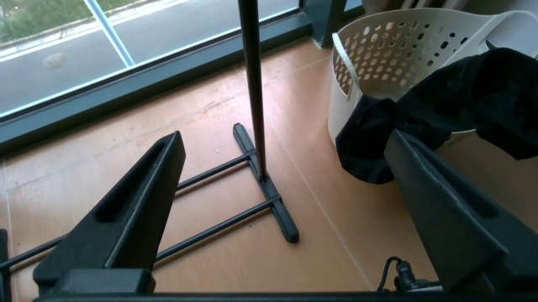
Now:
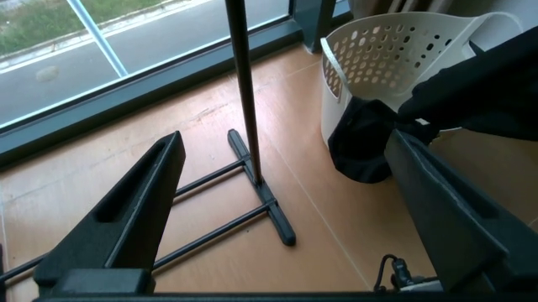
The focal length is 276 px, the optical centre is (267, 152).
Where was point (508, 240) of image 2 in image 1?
on the gripper
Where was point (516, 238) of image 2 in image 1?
on the gripper
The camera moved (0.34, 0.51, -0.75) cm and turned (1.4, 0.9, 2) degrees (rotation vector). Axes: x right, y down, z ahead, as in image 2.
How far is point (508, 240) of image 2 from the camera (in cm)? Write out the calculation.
Same point in image 1: it moves with the camera, so can't triangulate
Estimated depth ~ 9.1 cm
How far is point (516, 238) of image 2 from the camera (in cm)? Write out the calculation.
Same point in image 1: it moves with the camera, so can't triangulate
Estimated depth ~ 9.1 cm
